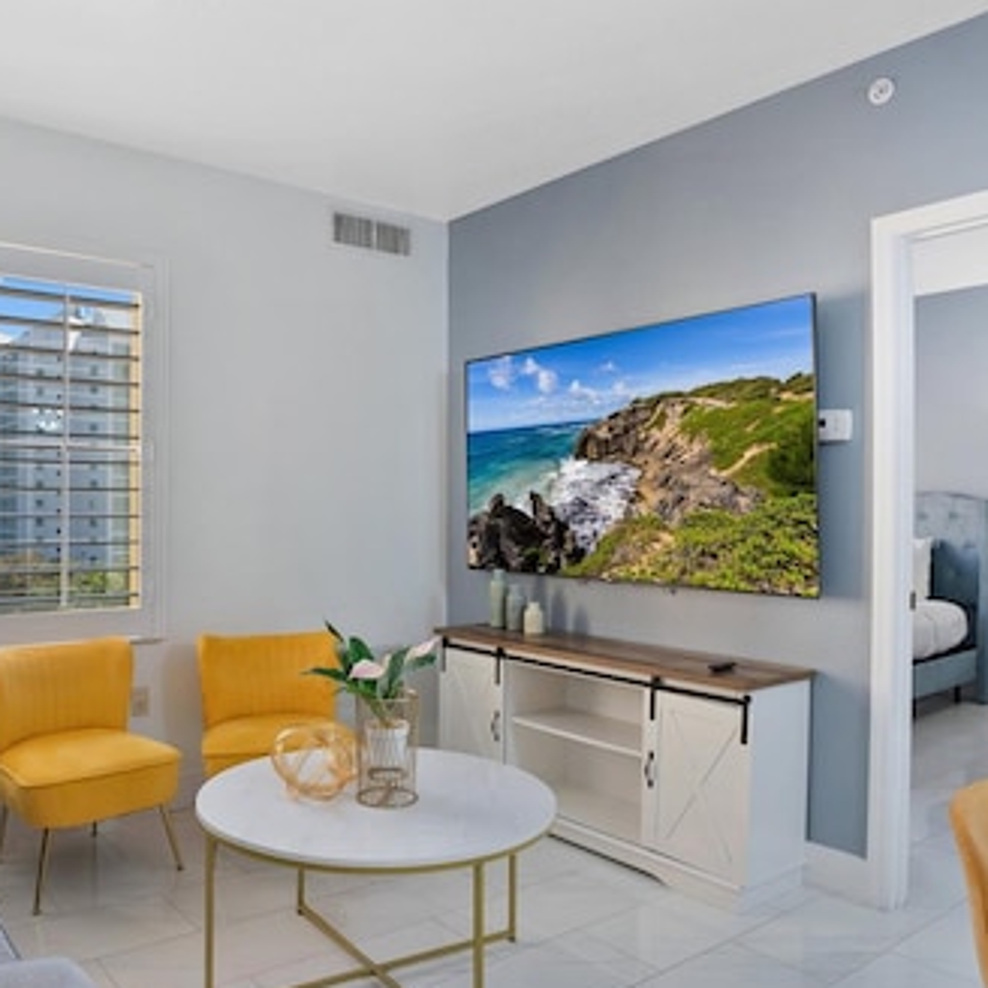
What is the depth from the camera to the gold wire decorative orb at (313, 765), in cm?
245.3
